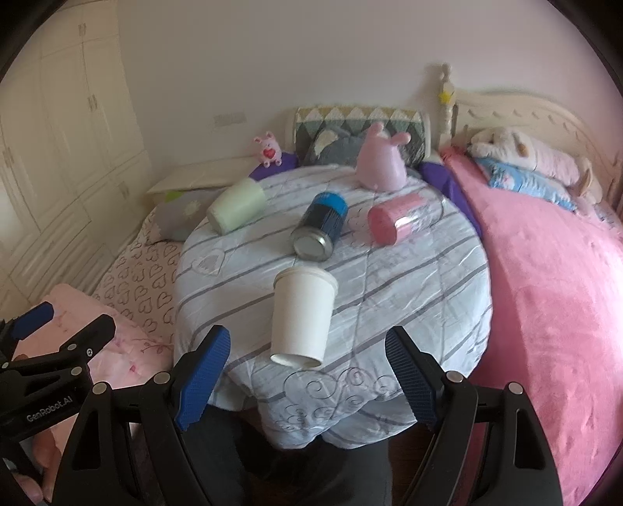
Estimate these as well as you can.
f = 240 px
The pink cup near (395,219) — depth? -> 321 millimeters
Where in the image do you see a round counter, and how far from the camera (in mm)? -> (428,288), 292 millimeters
